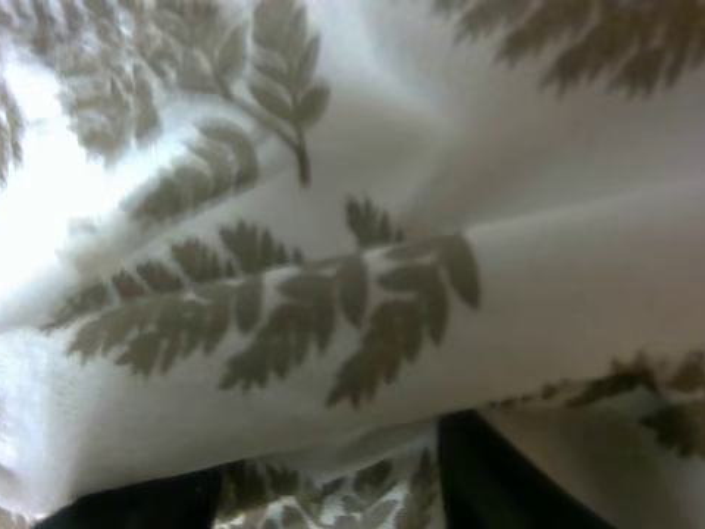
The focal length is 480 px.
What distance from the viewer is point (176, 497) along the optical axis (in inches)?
2.69

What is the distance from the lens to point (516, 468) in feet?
0.228

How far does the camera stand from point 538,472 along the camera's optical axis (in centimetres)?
7.0

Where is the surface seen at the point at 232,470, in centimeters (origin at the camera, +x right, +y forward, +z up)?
(-2.2, 8.8, -3.9)

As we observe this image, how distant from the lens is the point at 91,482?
6.8 cm

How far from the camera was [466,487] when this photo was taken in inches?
2.93

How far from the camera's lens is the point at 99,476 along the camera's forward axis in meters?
0.069

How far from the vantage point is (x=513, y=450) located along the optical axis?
7.6 cm

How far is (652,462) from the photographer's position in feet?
0.269

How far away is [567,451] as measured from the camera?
0.084m
